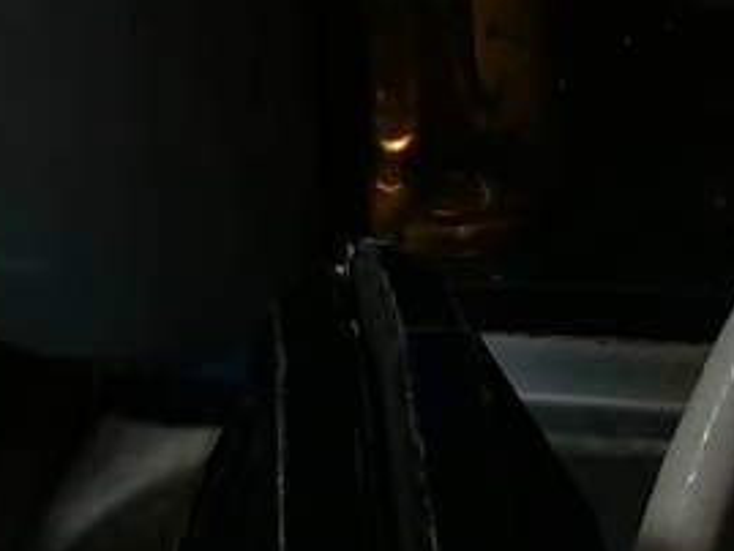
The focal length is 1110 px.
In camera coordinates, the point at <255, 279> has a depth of 307 mm.
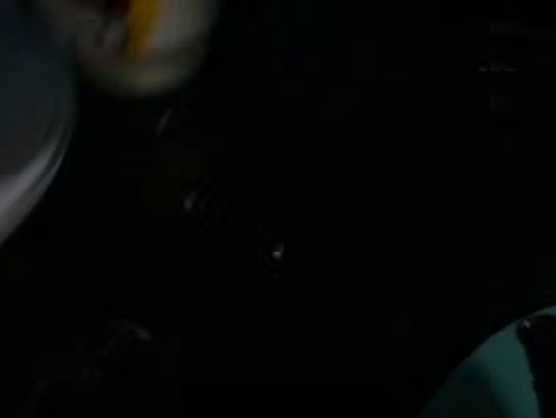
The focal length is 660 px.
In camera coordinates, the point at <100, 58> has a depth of 288 mm.
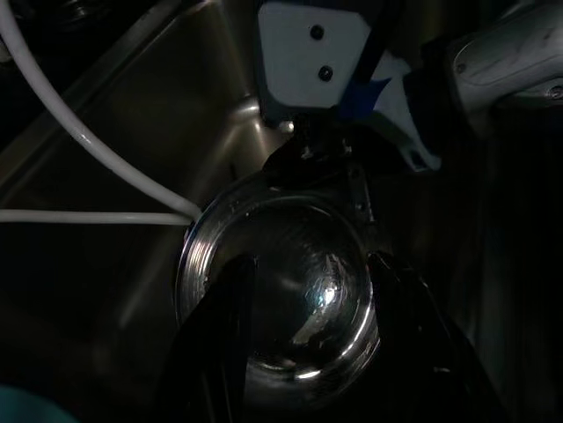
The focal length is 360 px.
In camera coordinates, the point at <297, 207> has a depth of 183 mm.
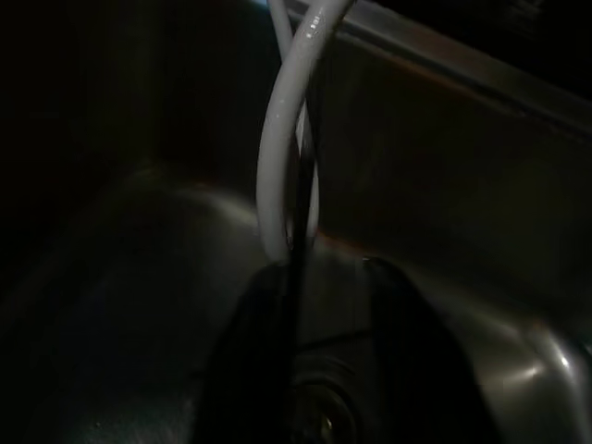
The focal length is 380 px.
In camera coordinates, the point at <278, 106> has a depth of 97 mm.
